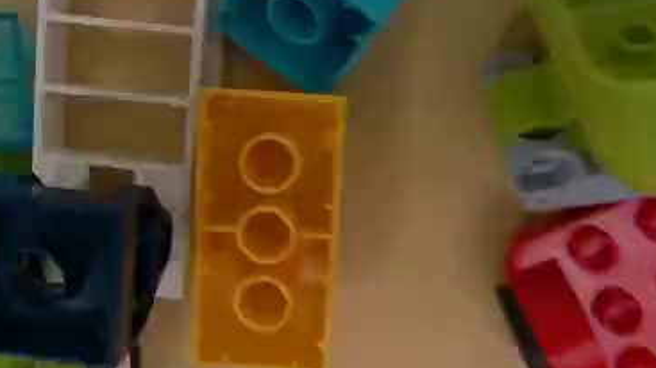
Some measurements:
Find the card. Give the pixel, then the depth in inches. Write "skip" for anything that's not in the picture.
skip
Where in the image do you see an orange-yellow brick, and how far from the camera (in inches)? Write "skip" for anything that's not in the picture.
(267, 317), 6.3 in
